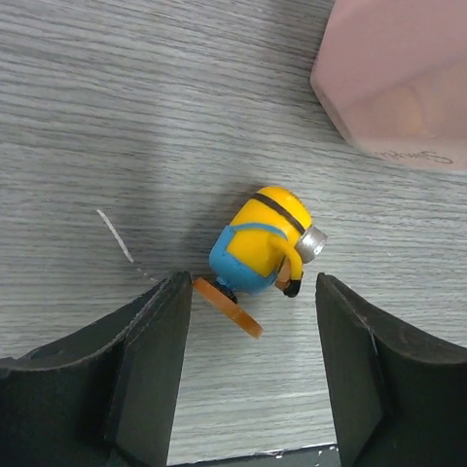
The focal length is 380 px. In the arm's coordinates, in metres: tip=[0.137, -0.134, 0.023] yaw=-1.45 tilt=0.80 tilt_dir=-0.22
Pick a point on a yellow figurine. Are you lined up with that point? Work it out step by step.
Yellow figurine: pixel (271, 235)
Going straight down, the gripper lands at: (252, 282)
Offset right in the picture ≈ 0.003 m
Offset up in the picture ≈ 0.021 m
Picture right, in the arm's axes = (cos(yaw), sin(yaw)) = (cos(-1.45), sin(-1.45)) = (0.121, -0.993)
Picture up, in the arm's axes = (-sin(yaw), cos(yaw)) = (0.993, 0.121)
Move = offset right × picture right + offset up × picture up = 0.003 × (0.121, -0.993) + 0.021 × (0.993, 0.121) = (0.021, 0.000) m
Goal = tip + move = (0.137, -0.134) + (0.021, 0.000) = (0.158, -0.134) m
Length of the move = √(0.021² + 0.000²) = 0.021 m
Lined up (within 0.02 m)? 0.021 ≥ 0.02, so no
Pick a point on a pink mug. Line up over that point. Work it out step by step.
Pink mug: pixel (455, 85)
Going straight down, the gripper lands at: (252, 282)
Offset right in the picture ≈ 0.024 m
Offset up in the picture ≈ 0.060 m
Picture right, in the arm's axes = (cos(yaw), sin(yaw)) = (cos(-1.45), sin(-1.45)) = (0.121, -0.993)
Picture up, in the arm's axes = (-sin(yaw), cos(yaw)) = (0.993, 0.121)
Move = offset right × picture right + offset up × picture up = 0.024 × (0.121, -0.993) + 0.060 × (0.993, 0.121) = (0.062, -0.017) m
Goal = tip + move = (0.137, -0.134) + (0.062, -0.017) = (0.199, -0.151) m
Length of the move = √(0.062² + (-0.017)²) = 0.064 m
Lined up to begin with (within 0.02 m)? 0.064 ≥ 0.02, so no
